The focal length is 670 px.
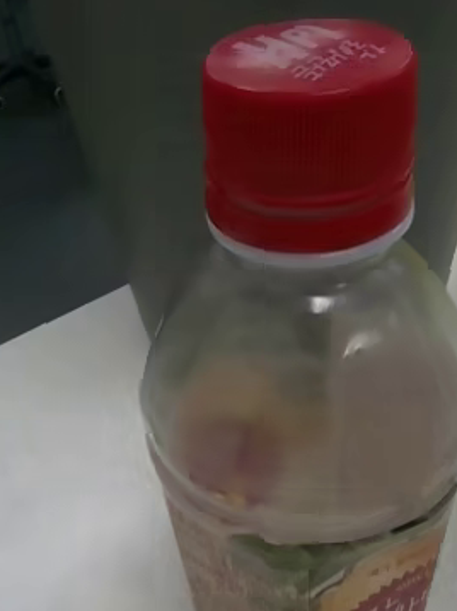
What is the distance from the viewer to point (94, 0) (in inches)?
8.18

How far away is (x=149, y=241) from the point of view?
278 millimetres

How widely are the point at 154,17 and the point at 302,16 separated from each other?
0.043 meters

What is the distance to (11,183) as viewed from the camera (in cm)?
226.6

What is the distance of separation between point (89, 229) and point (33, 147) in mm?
648

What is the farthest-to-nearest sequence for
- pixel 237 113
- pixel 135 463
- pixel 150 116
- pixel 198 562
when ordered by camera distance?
pixel 135 463 > pixel 150 116 > pixel 198 562 > pixel 237 113

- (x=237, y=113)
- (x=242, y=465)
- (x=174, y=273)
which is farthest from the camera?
(x=174, y=273)

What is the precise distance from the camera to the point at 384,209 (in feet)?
0.317

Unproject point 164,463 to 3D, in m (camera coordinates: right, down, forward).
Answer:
(-0.012, 0.030, 0.124)

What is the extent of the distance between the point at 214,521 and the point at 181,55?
5.67 inches

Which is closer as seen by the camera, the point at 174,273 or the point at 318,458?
the point at 318,458

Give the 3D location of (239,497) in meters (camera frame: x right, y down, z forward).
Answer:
(0.002, 0.033, 0.113)

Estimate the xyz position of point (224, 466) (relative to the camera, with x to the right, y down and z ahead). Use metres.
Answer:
(-0.001, 0.028, 0.113)

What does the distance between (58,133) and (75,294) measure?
3.273 feet

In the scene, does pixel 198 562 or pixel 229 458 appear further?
pixel 198 562

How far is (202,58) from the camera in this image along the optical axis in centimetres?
20.7

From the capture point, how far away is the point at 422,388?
11.1 cm

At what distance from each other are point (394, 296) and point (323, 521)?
4.0 cm

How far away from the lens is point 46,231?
6.606 ft

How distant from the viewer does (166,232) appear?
26.7 cm

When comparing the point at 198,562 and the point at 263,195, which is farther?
the point at 198,562

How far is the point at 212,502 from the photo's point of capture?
0.117 m
